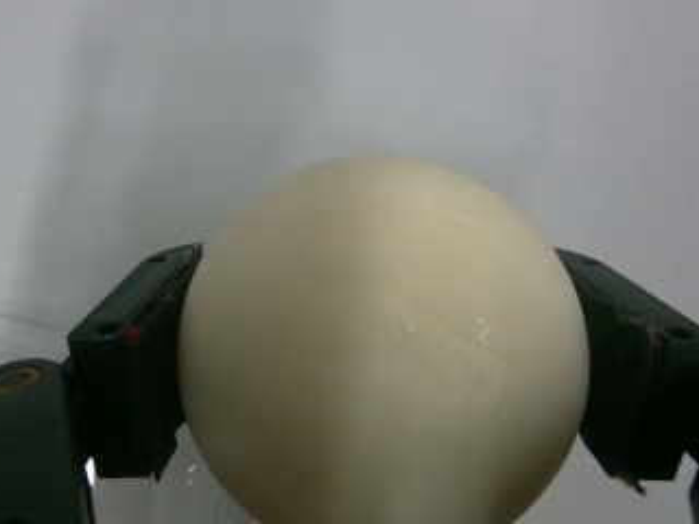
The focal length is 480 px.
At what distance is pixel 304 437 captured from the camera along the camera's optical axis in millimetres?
67

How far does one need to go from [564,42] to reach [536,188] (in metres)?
0.04

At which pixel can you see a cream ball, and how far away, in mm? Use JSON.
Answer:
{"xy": [385, 337], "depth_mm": 66}

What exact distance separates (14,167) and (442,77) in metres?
0.13

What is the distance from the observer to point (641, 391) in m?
0.07

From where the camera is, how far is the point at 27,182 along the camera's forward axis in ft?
0.44

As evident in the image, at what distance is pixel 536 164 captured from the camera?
0.443 ft

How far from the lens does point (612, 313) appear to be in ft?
0.25

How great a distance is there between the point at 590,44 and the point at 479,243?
9.7 cm

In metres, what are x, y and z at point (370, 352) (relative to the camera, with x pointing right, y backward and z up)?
(0.003, -0.066, -0.013)

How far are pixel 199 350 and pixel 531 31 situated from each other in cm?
12.3

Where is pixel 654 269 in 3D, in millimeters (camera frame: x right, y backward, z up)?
(85, -137, -2)

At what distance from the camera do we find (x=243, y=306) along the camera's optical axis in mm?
70

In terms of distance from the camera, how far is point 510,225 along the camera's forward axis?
0.08m

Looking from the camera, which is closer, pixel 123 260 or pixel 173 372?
pixel 173 372

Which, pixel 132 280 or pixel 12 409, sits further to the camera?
pixel 132 280

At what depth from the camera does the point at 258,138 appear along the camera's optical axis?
0.13m

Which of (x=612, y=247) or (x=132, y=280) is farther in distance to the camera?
(x=612, y=247)
